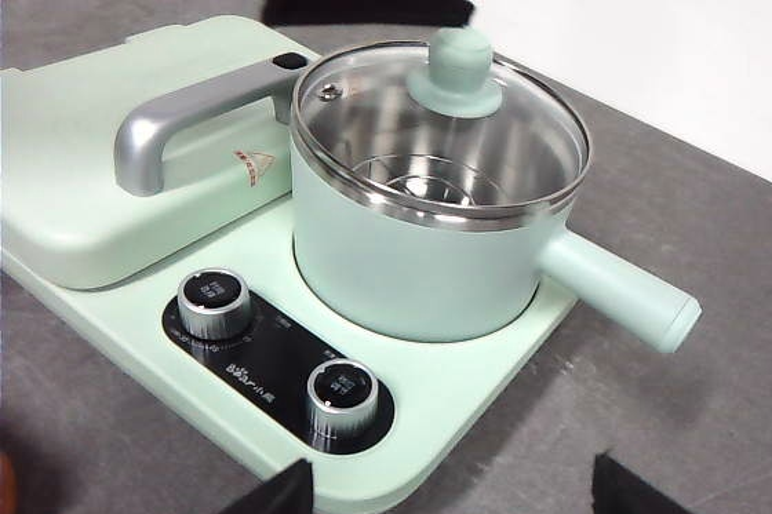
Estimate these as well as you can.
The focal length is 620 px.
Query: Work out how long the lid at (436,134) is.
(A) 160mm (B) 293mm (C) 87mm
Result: (A)
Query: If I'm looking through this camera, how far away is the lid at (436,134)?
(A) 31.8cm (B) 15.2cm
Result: (A)
